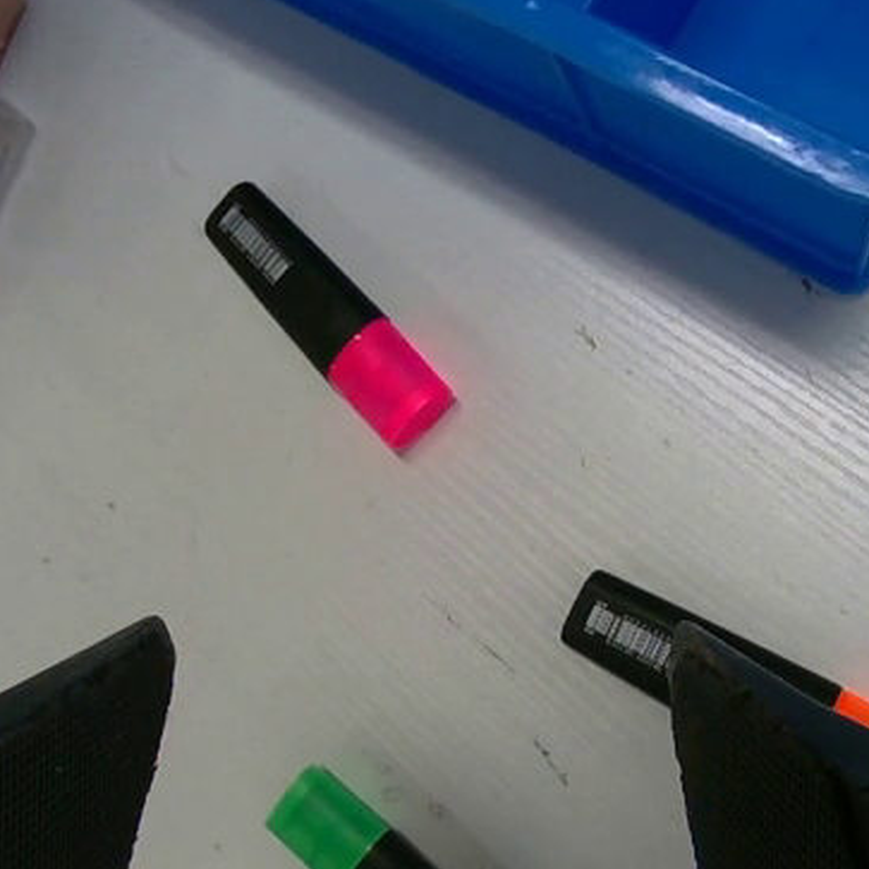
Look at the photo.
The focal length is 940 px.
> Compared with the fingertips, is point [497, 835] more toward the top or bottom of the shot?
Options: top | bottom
bottom
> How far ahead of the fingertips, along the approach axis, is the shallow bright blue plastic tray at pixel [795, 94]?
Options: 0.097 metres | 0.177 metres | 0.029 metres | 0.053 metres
0.177 metres
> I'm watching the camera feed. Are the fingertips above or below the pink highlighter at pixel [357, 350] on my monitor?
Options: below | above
below
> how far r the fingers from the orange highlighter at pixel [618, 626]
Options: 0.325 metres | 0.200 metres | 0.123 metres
0.123 metres
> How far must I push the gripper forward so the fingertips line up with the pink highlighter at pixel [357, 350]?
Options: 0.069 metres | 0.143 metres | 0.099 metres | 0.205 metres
0.143 metres
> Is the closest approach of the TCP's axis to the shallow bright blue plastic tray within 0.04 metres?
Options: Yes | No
No
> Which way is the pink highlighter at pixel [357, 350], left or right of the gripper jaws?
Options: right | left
left
